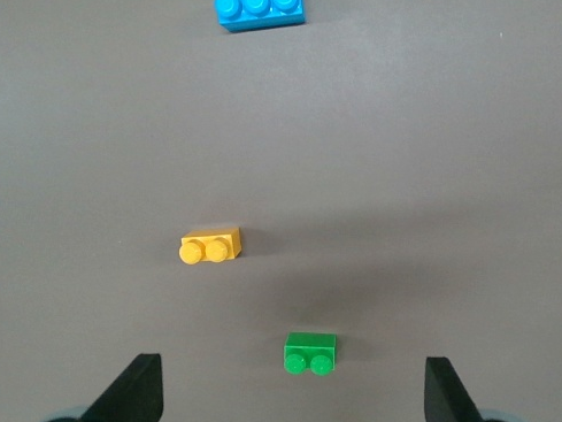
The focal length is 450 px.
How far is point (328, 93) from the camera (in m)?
0.537
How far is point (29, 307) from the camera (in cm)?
60.1
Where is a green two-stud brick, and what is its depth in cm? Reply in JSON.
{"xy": [310, 353], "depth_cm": 54.7}
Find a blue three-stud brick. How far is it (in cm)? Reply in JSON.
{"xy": [259, 6], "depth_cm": 47.6}
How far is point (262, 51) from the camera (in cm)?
53.2
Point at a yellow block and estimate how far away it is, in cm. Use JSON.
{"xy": [210, 247], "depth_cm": 52.1}
